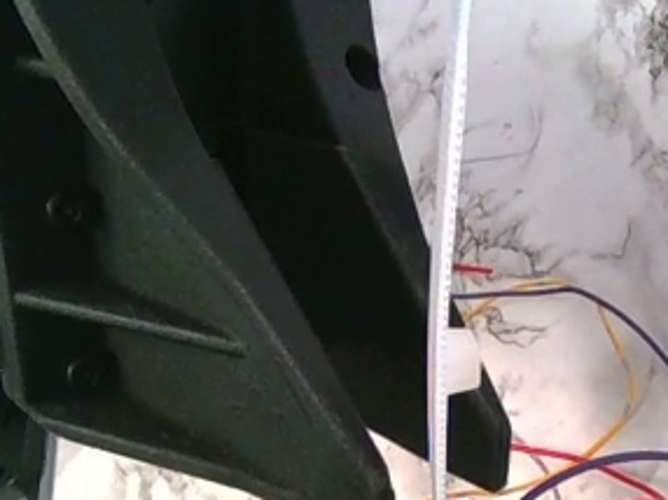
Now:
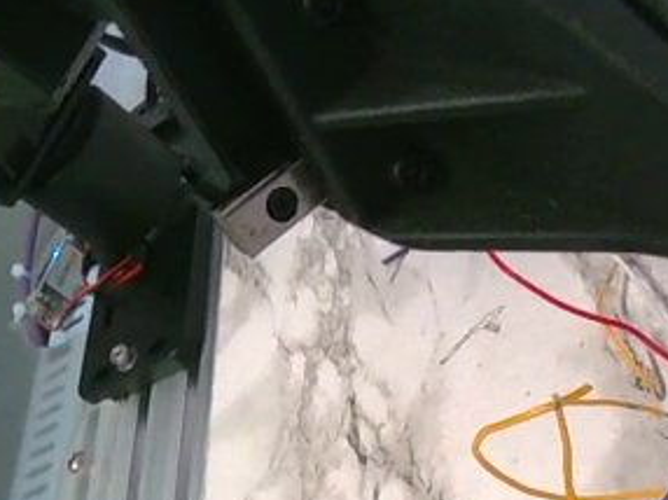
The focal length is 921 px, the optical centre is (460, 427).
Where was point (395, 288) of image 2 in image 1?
hidden
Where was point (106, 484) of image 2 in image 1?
out of view
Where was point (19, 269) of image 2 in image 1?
out of view
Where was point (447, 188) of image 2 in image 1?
moved
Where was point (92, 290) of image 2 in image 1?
out of view
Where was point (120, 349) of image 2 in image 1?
out of view
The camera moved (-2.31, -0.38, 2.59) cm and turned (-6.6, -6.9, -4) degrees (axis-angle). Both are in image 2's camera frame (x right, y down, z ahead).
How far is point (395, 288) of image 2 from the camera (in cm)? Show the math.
Same point in image 1: hidden, so can't triangulate
Estimated depth: about 34.0 cm
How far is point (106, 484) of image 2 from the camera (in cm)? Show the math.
Same point in image 1: out of view, so can't triangulate
Estimated depth: about 38.6 cm
